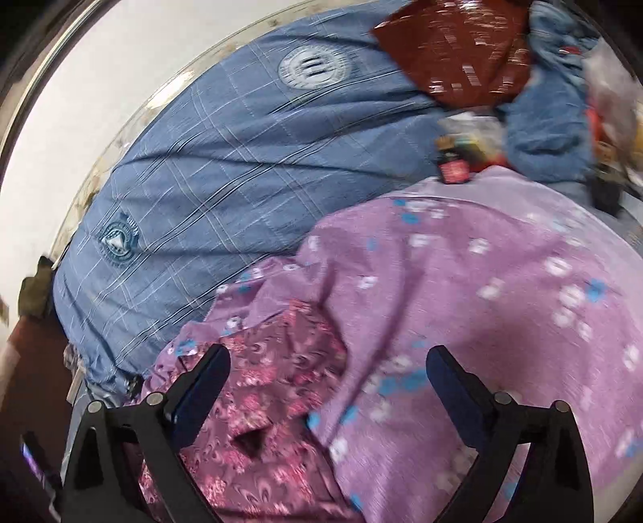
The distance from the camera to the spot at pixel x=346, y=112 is 37.1 cm.
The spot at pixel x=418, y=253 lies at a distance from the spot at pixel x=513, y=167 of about 24.5 cm.
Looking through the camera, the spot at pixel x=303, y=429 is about 20.9 cm away.
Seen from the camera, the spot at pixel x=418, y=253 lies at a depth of 26.3 cm.
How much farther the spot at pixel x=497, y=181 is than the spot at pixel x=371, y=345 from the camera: 4.4 cm.
